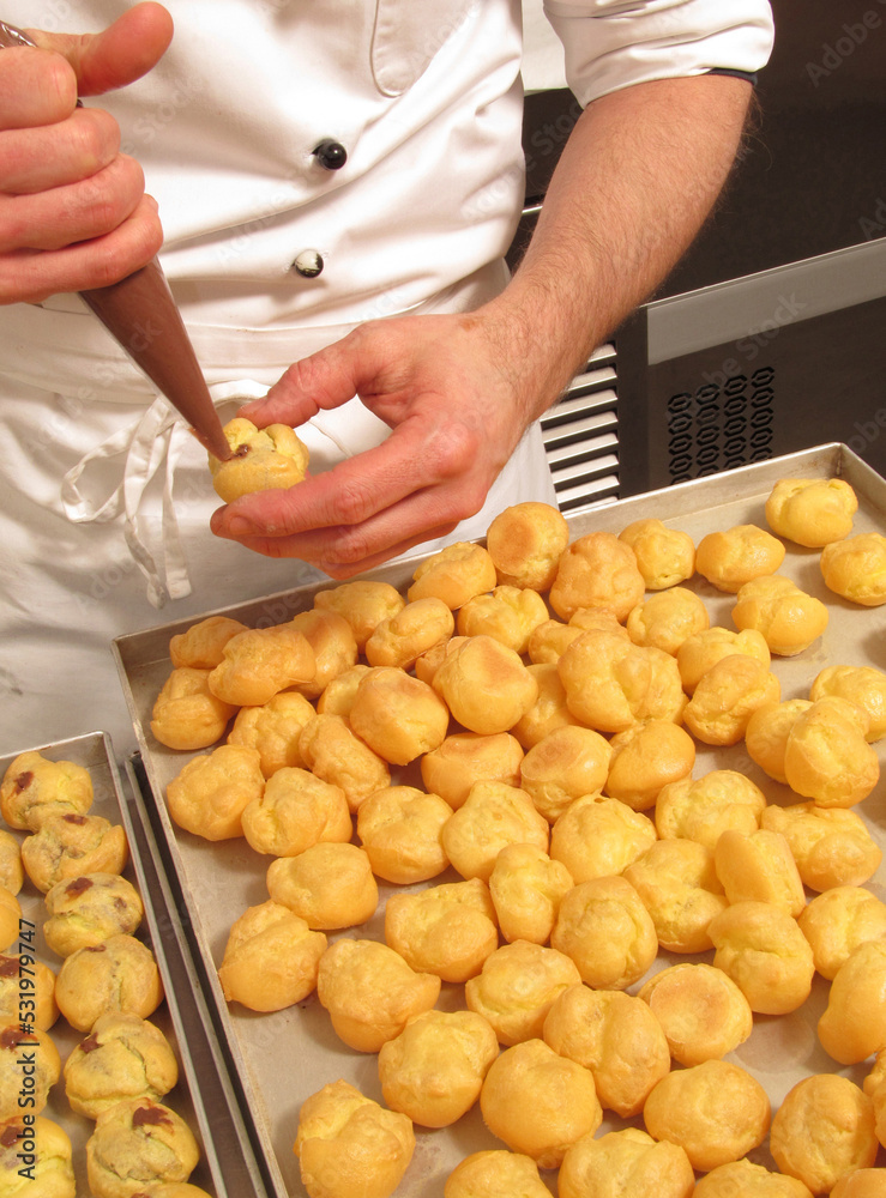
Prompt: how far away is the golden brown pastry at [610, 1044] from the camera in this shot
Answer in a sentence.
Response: It's roughly 57.2 centimeters from the lens.

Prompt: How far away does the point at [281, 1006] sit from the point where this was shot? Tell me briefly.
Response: Depth: 61.4 centimeters.

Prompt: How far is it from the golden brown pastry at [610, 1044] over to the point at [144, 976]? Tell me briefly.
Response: Close to 18.0 centimeters.

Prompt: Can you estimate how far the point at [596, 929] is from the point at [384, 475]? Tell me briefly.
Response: About 19.8 centimeters, straight-line.

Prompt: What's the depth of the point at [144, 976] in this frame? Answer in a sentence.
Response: The point at [144, 976] sits about 61.3 centimeters away.

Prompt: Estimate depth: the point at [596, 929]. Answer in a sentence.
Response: I'd estimate 59.7 centimeters.

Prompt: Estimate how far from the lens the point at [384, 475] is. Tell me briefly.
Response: Maybe 64.5 centimeters.

